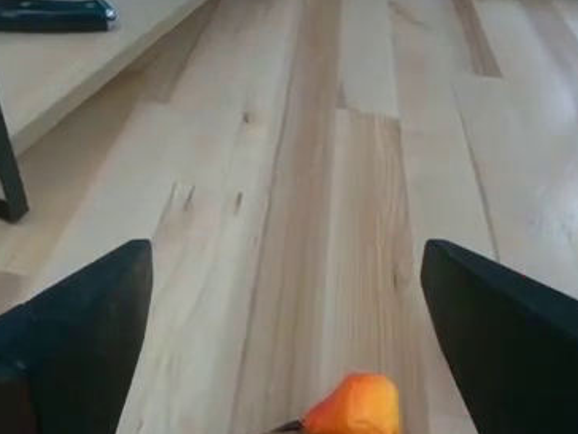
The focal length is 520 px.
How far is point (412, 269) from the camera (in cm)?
25.8
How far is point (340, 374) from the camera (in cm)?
21.3
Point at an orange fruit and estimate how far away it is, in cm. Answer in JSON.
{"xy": [353, 422], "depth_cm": 17.4}
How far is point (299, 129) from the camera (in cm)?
33.5
